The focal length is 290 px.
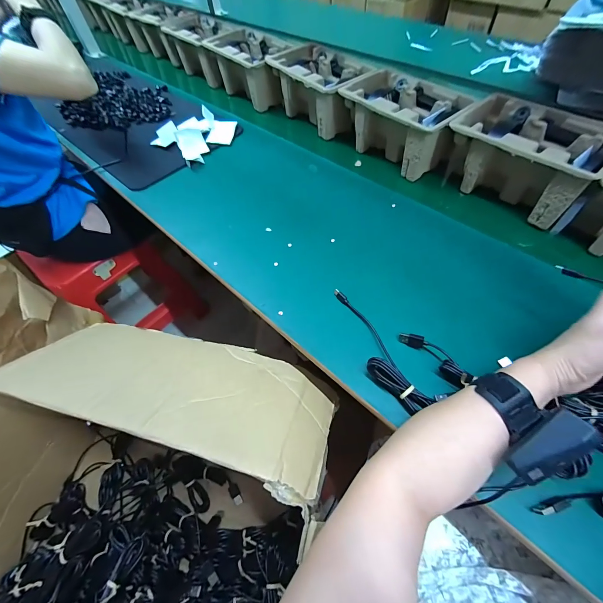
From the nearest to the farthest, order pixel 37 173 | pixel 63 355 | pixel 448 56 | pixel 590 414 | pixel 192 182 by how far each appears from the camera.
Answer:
1. pixel 590 414
2. pixel 63 355
3. pixel 192 182
4. pixel 37 173
5. pixel 448 56

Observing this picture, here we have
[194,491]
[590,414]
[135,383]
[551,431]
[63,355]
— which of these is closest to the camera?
[551,431]

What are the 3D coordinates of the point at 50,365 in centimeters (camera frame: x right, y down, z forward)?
(-35.4, 9.0, 41.3)

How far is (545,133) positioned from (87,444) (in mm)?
978

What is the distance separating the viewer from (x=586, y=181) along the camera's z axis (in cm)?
39.7

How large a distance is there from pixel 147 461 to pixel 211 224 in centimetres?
44.0

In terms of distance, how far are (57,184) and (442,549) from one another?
102.1cm

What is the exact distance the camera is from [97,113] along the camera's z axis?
2.456ft

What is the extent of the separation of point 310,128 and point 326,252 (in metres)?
0.404

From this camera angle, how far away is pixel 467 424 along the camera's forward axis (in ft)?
0.904

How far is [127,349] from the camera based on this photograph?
0.469 m

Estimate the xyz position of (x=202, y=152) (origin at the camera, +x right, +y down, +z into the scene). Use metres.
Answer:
(-0.218, -0.329, 0.647)

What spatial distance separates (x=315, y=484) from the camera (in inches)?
12.15

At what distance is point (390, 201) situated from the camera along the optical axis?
1.765 ft

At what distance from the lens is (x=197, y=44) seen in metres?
0.771

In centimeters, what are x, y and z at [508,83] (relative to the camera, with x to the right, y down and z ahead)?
(54.5, -57.2, 77.1)

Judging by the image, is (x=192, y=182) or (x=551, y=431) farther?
(x=192, y=182)

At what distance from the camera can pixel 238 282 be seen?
0.458m

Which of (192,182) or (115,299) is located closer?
(192,182)

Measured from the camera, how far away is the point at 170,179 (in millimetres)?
619

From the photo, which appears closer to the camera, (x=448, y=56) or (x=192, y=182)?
(x=192, y=182)

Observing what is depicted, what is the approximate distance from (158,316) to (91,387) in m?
0.767

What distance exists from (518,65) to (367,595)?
115.1 cm
